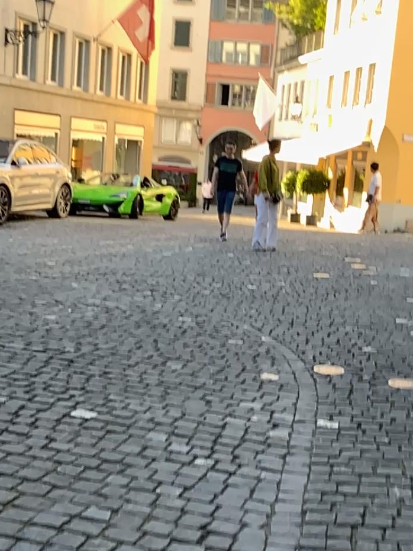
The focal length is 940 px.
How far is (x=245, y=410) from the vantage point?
4631 mm

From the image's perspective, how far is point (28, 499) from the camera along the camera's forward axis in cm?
327

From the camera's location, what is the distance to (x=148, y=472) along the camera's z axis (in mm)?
3660

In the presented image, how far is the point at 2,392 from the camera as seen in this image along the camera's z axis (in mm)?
4602

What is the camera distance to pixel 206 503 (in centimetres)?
338

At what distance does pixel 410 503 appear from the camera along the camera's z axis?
345 cm
